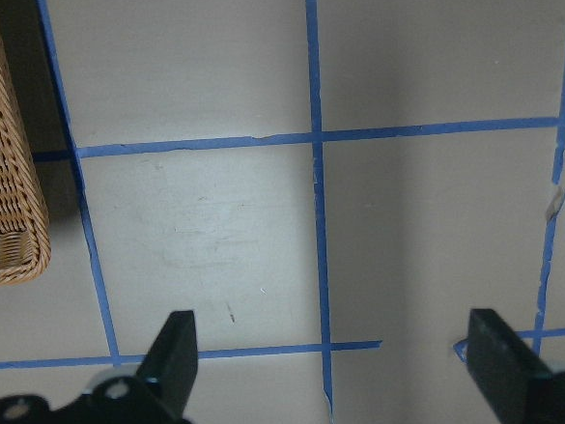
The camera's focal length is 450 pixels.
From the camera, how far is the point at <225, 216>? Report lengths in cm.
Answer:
46.7cm
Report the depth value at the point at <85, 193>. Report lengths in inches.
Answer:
18.2in
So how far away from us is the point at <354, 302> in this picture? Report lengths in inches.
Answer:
19.5in
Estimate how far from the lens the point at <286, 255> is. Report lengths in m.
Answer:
0.479m
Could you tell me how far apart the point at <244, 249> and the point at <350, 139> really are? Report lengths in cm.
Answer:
15.8cm
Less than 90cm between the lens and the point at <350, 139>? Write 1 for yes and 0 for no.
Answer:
1
